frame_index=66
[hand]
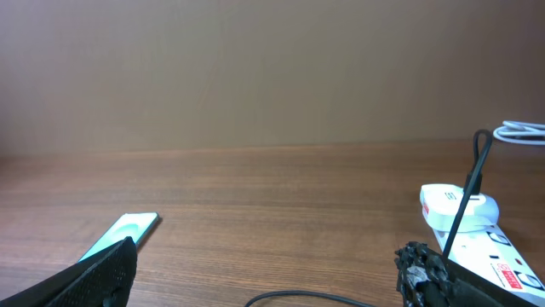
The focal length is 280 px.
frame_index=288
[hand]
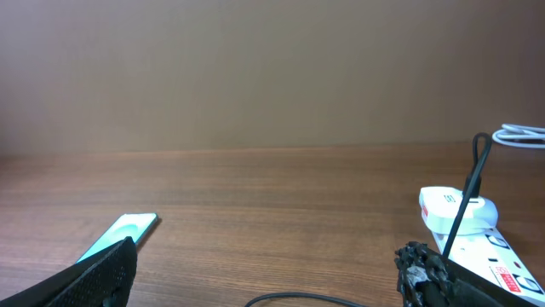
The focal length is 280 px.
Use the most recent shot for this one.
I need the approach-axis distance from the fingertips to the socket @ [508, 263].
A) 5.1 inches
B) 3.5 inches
A

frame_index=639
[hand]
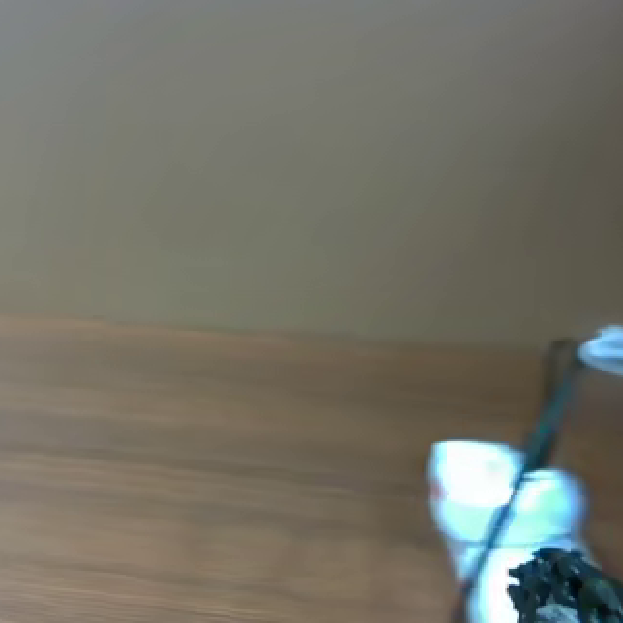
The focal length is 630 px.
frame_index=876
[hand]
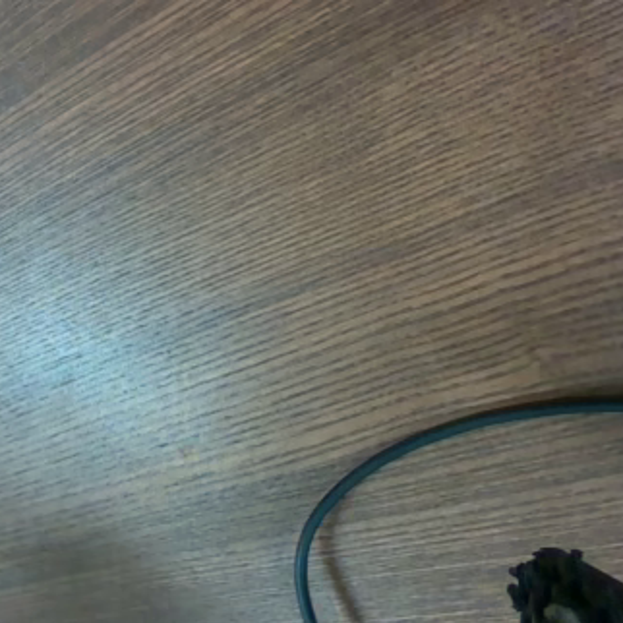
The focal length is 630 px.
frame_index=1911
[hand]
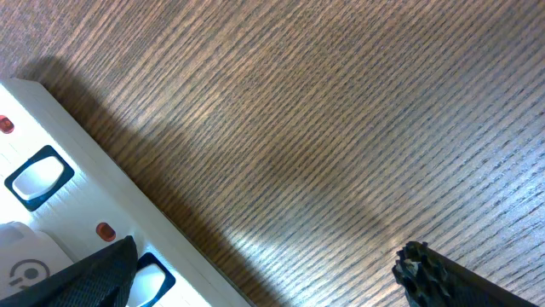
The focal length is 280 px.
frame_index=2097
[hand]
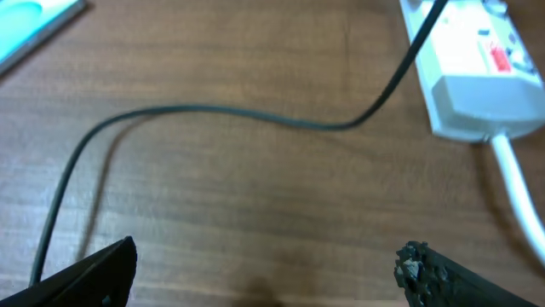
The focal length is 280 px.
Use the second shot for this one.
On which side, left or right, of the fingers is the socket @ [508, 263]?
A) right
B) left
A

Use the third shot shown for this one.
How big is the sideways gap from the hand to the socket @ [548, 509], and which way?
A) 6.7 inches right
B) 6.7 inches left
A

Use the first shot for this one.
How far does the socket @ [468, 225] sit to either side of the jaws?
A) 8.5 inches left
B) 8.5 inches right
B

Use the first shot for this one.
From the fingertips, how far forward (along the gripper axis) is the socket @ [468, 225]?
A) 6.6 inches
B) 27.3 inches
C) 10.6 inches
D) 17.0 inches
A

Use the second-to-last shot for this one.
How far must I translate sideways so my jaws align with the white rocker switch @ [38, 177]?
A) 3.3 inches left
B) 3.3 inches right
A

